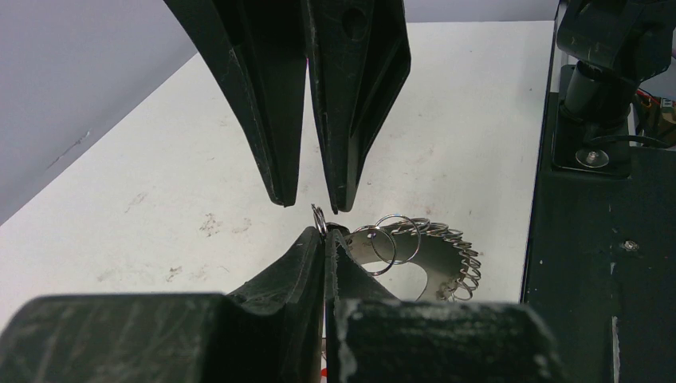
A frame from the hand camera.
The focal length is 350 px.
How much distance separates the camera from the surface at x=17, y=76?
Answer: about 54.1 cm
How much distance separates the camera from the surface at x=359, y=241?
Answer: about 16.1 cm
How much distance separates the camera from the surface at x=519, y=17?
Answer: about 61.8 cm
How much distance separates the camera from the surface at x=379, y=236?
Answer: about 16.2 cm
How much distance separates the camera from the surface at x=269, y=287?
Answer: about 8.2 cm
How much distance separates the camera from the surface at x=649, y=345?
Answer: about 25.6 cm
